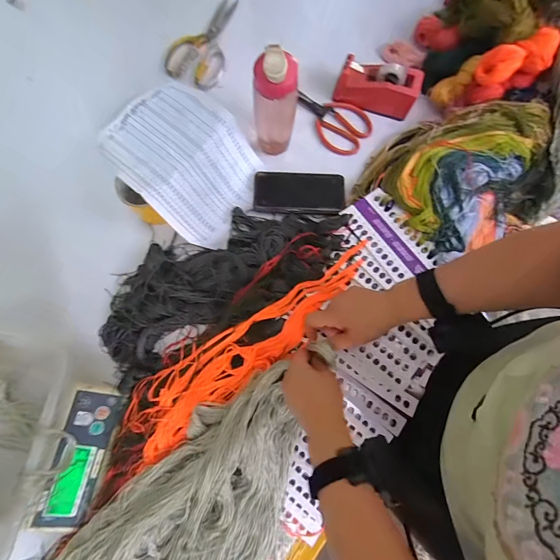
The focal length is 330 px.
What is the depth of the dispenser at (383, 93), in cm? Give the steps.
Edge pixels: (339, 75), (421, 95)
Physical span across the line of sight ~ 15.9 cm
Apparent span = sqrt((421 - 339)**2 + (95 - 75)**2) = 84 px
Distance from the camera = focal length * physical span / apparent span = 330 * 15.9 / 84 = 62.5 cm
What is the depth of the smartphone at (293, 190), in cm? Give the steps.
Edge pixels: (253, 192), (345, 194)
Physical span across the line of sight ~ 17.0 cm
Apparent span = sqrt((345 - 253)**2 + (194 - 192)**2) = 92 px
Distance from the camera = focal length * physical span / apparent span = 330 * 17.0 / 92 = 61.0 cm
